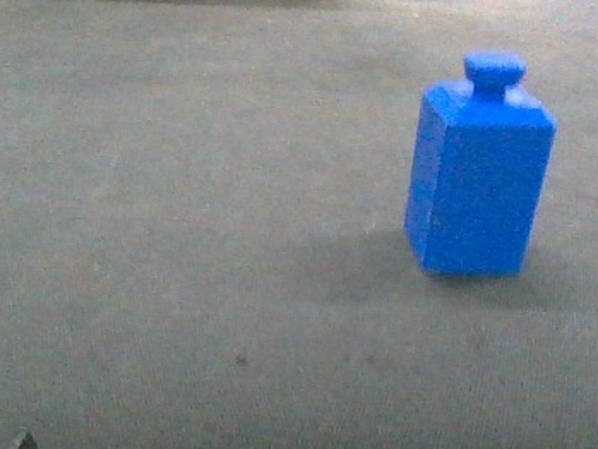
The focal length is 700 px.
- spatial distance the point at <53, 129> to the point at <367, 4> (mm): 770
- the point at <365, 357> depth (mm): 243
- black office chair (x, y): Not in the image
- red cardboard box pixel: Not in frame
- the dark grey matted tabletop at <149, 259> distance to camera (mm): 303
